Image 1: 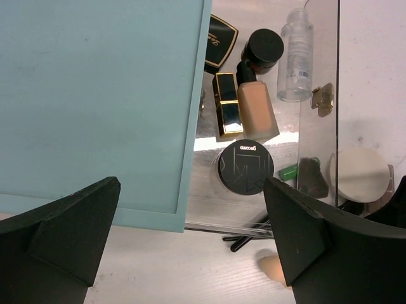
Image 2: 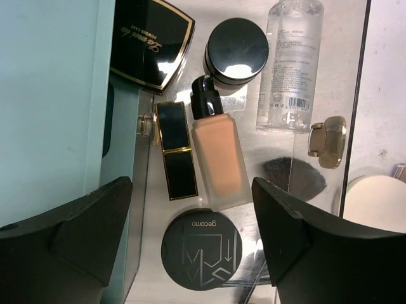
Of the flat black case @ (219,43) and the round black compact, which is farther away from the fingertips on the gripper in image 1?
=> flat black case
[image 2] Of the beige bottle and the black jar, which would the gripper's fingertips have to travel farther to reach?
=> black jar
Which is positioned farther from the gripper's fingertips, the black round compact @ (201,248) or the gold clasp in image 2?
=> gold clasp
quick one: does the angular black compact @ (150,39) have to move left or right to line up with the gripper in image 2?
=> right
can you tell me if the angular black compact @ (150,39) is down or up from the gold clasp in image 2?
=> up
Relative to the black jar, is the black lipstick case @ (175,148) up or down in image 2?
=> down
